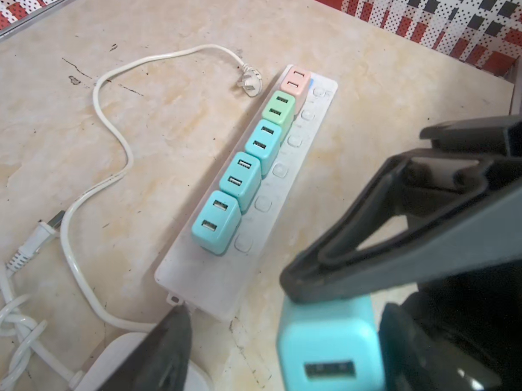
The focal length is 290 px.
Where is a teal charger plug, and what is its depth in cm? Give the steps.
Pixel: (328, 346)
Edge pixels: (279, 358), (381, 355)
Apparent size = √((381 - 279)² + (358 - 355)²) = 102 px
Real size ≈ 2.5 cm
Depth = focal length · real size / apparent size = 290 · 2.5 / 102 = 7.1 cm
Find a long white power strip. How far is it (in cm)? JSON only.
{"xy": [206, 280], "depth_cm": 25.5}
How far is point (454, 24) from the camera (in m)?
0.52
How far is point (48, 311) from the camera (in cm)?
26.1
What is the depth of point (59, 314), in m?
0.26
